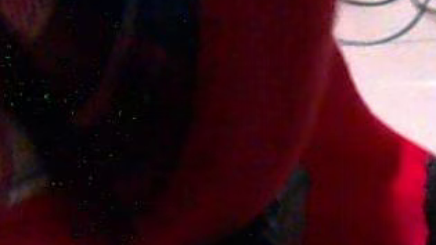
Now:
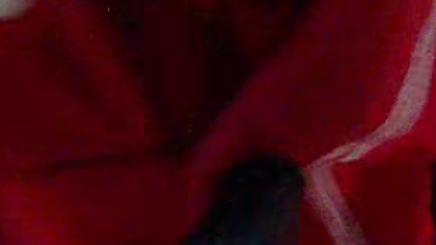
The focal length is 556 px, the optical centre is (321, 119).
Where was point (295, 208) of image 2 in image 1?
on the gripper
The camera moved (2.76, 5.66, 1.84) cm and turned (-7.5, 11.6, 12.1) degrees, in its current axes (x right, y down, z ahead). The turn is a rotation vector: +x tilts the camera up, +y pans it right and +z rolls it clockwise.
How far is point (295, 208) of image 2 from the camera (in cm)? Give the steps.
Same point in image 1: it moves with the camera, so can't triangulate
Estimated depth: about 8.8 cm
